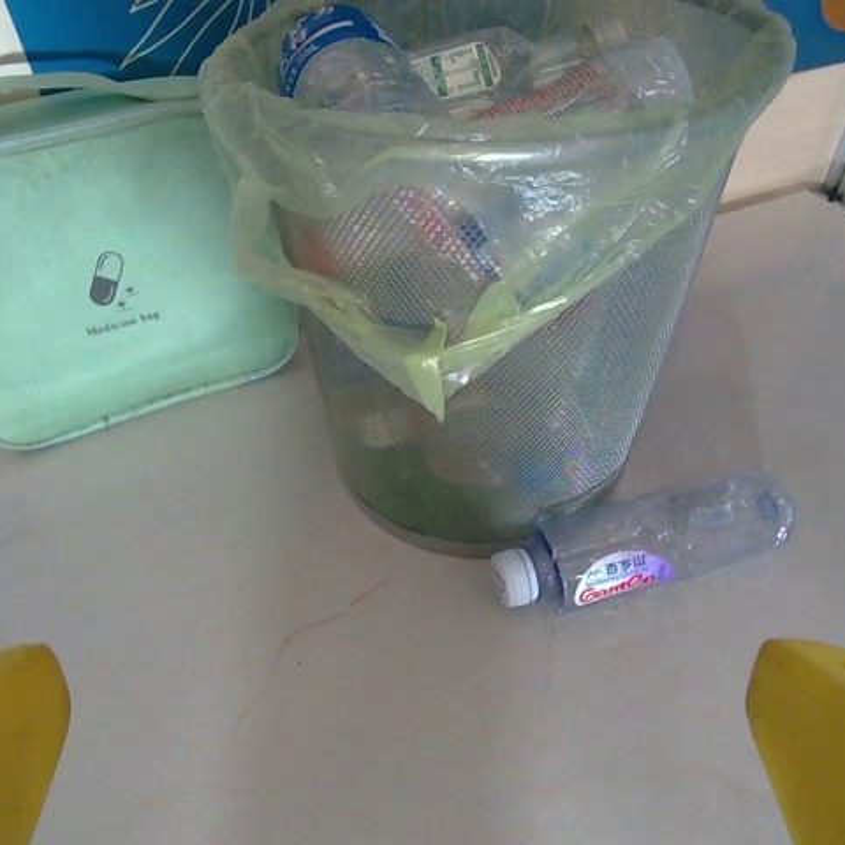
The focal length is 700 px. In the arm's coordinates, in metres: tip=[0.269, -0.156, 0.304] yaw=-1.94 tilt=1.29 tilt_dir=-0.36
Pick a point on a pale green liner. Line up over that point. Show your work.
Pale green liner: at (358, 300)
Spot straight below the gripper: below the picture
Offset right in the picture ≈ -0.020 m
Offset up in the picture ≈ 0.211 m
Picture right, in the arm's axes = (cos(yaw), sin(yaw)) = (cos(-1.94), sin(-1.94)) = (-0.361, -0.933)
Picture up, in the arm's axes = (-sin(yaw), cos(yaw)) = (0.933, -0.361)
Move = offset right * picture right + offset up * picture up = -0.020 * (-0.361, -0.933) + 0.211 * (0.933, -0.361) = (0.204, -0.058) m
Target = tip + move = (0.269, -0.156) + (0.204, -0.058) = (0.473, -0.214) m
Distance to move = sqrt(0.204^2 + (-0.058)^2) = 0.212 m
Already lined up (within 0.02 m)? 0.212 >= 0.02, so no
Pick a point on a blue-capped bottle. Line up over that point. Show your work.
Blue-capped bottle: at (331, 44)
Spot straight below the gripper: below the picture
Offset right in the picture ≈ -0.030 m
Offset up in the picture ≈ 0.302 m
Picture right, in the arm's axes = (cos(yaw), sin(yaw)) = (cos(-1.94), sin(-1.94)) = (-0.361, -0.933)
Picture up, in the arm's axes = (-sin(yaw), cos(yaw)) = (0.933, -0.361)
Move = offset right * picture right + offset up * picture up = -0.030 * (-0.361, -0.933) + 0.302 * (0.933, -0.361) = (0.293, -0.081) m
Target = tip + move = (0.269, -0.156) + (0.293, -0.081) = (0.562, -0.237) m
Distance to move = sqrt(0.293^2 + (-0.081)^2) = 0.304 m
Already lined up (within 0.02 m)? 0.304 >= 0.02, so no
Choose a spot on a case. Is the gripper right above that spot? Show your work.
Case: at (76, 282)
Spot straight below the gripper: below the picture
Offset right in the picture ≈ -0.224 m
Offset up in the picture ≈ 0.362 m
Picture right, in the arm's axes = (cos(yaw), sin(yaw)) = (cos(-1.94), sin(-1.94)) = (-0.361, -0.933)
Picture up, in the arm's axes = (-sin(yaw), cos(yaw)) = (0.933, -0.361)
Move = offset right * picture right + offset up * picture up = -0.224 * (-0.361, -0.933) + 0.362 * (0.933, -0.361) = (0.419, 0.078) m
Target = tip + move = (0.269, -0.156) + (0.419, 0.078) = (0.688, -0.078) m
Distance to move = sqrt(0.419^2 + 0.078^2) = 0.426 m
Lined up (within 0.02 m)? 0.426 >= 0.02, so no
